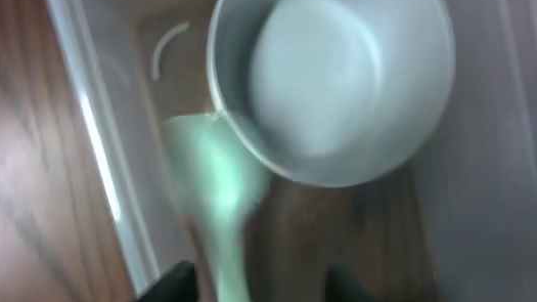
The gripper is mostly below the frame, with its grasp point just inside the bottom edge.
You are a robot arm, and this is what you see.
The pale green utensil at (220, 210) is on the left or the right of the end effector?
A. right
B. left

B

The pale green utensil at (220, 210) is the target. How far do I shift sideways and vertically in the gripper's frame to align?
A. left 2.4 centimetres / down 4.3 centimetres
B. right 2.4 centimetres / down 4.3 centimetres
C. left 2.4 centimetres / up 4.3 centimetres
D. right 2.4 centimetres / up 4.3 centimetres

A

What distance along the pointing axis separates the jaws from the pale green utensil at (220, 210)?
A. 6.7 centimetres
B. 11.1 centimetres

B

